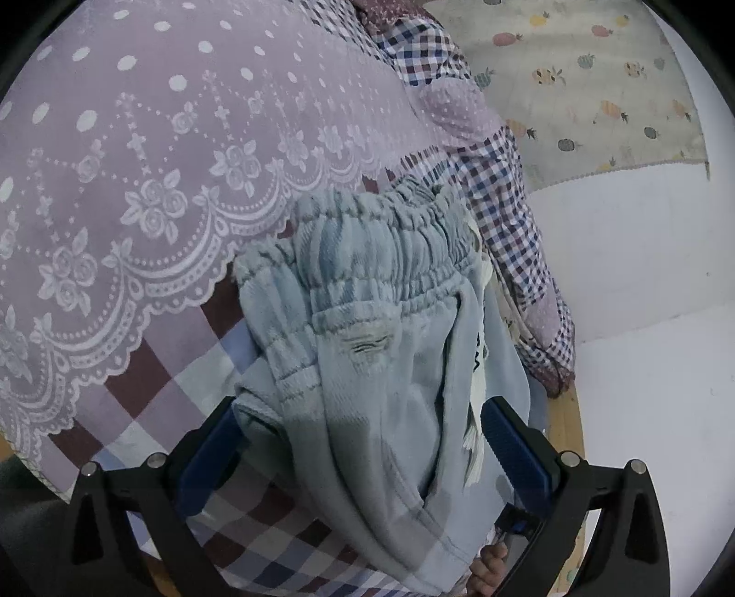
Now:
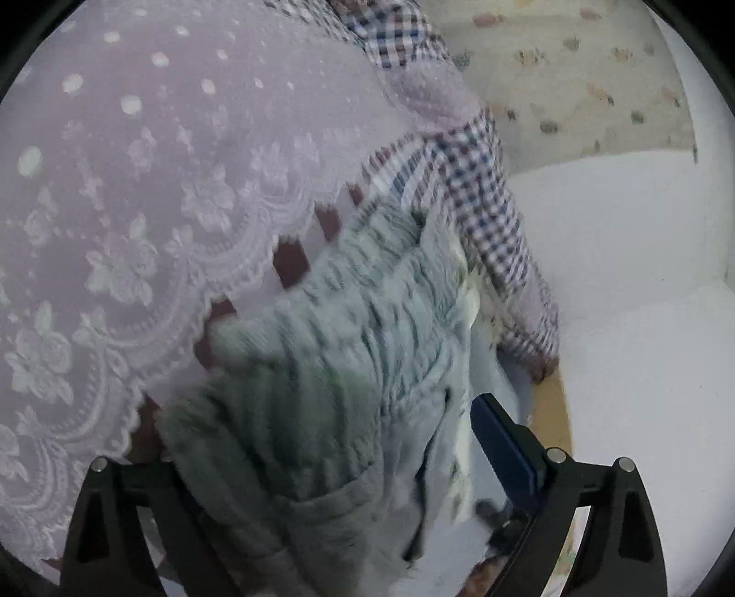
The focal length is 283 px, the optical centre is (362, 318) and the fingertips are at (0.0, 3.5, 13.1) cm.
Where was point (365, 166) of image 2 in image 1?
[390, 167]
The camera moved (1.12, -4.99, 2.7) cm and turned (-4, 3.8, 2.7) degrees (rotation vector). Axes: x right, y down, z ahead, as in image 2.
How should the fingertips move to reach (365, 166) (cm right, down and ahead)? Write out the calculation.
Match in image 1: (390, 167)
Lens distortion: too large to triangulate
Depth by eye: about 28.3 cm
Right of the camera: about 0.3 cm
Down from the camera: about -17.0 cm
From the fingertips = (right, down, depth) - fingertips = (0.3, -17.0, 28.3) - (0.0, 3.5, 13.1) = (0.3, -20.5, 15.2) cm
Is that point where the fingertips would close? no
